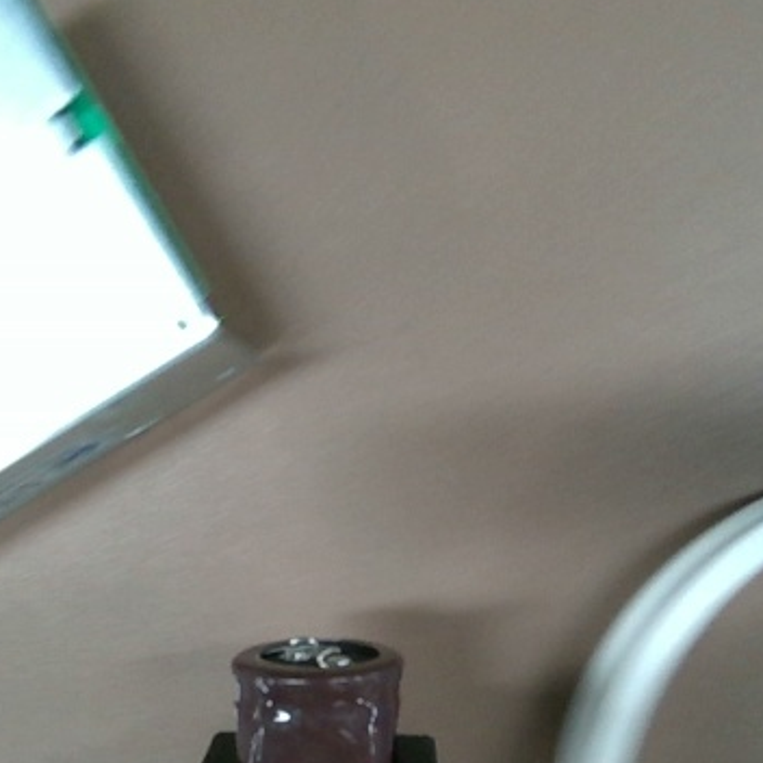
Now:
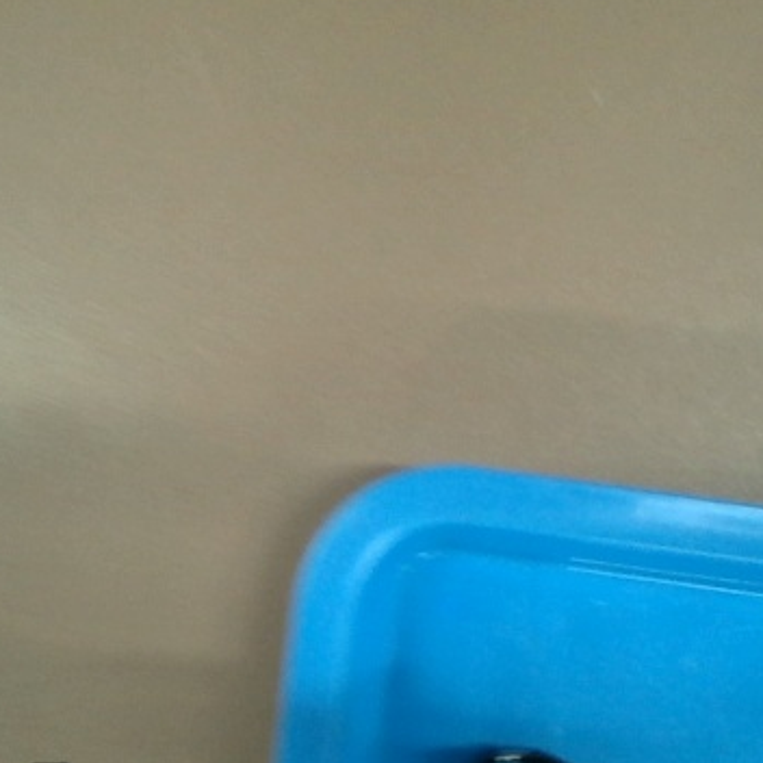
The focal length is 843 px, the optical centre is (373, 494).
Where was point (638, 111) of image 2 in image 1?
out of view
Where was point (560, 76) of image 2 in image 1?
out of view
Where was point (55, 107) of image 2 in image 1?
out of view
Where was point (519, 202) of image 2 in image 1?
out of view
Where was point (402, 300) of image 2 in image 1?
out of view
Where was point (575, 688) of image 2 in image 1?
out of view
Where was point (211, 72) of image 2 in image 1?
out of view
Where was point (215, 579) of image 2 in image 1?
out of view
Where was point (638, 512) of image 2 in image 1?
out of view
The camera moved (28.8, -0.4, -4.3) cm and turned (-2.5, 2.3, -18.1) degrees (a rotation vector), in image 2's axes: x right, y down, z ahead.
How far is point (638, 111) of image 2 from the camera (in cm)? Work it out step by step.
Match in image 1: out of view, so can't triangulate
Depth by eye ≈ 21.6 cm
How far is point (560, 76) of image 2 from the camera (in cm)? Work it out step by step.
Match in image 1: out of view, so can't triangulate
Depth by eye ≈ 21.6 cm
